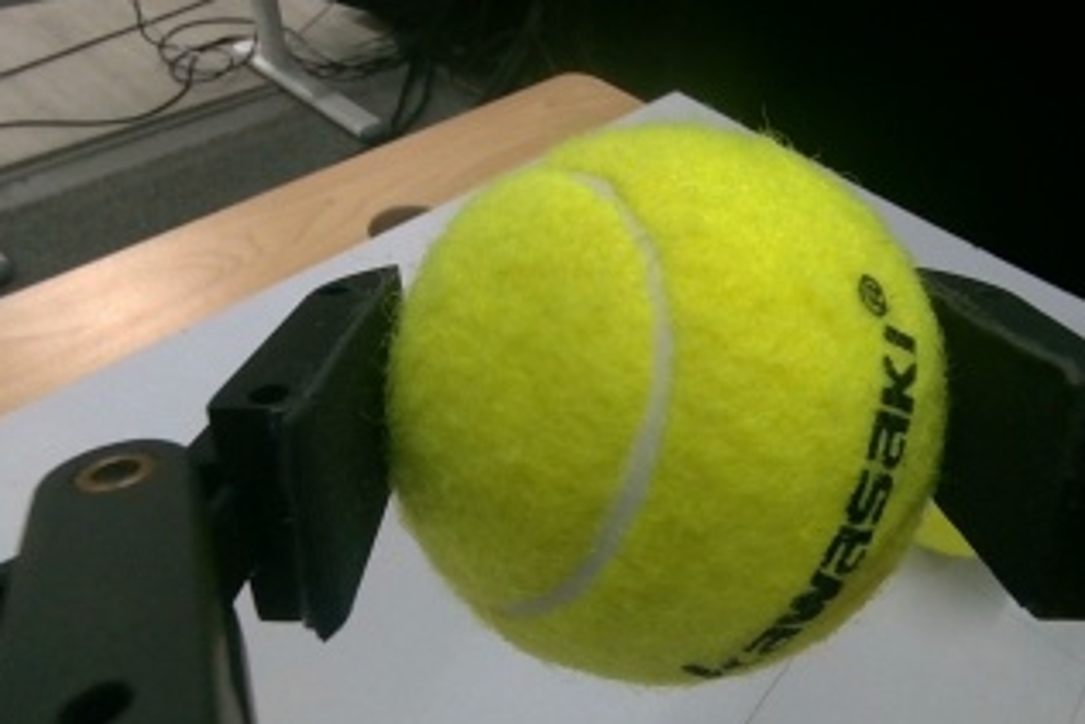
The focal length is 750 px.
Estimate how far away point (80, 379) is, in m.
0.349
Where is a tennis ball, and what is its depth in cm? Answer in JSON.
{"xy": [667, 410], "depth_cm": 5.8}
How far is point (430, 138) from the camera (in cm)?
52.8
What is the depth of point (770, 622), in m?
0.066
